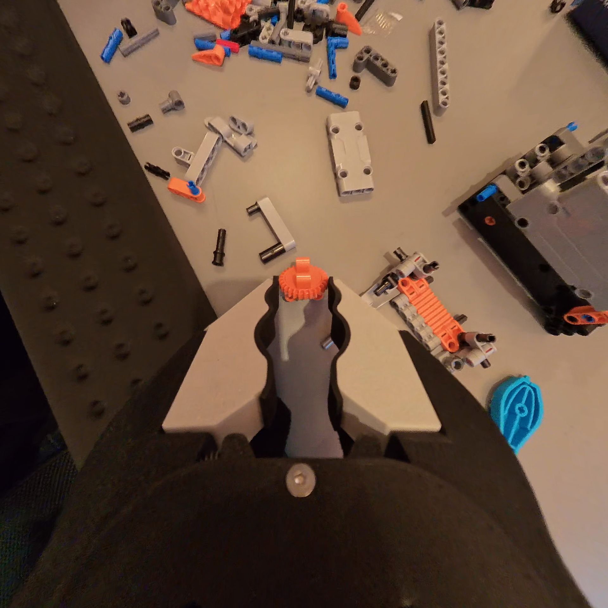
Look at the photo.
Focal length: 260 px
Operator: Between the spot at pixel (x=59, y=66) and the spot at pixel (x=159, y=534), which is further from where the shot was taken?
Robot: The spot at pixel (x=59, y=66), I'd say.
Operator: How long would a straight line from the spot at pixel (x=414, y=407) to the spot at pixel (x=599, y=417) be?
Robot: Looks like 19.1 cm.
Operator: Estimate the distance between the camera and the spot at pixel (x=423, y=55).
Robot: Roughly 19.0 cm.
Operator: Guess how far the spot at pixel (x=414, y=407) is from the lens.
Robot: Maybe 6.7 cm.
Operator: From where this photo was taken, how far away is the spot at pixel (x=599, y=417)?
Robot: Around 16.2 cm.
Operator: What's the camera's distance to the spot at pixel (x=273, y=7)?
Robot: Depth: 18.0 cm.
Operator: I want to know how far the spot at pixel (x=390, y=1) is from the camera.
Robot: Estimated at 19.4 cm.
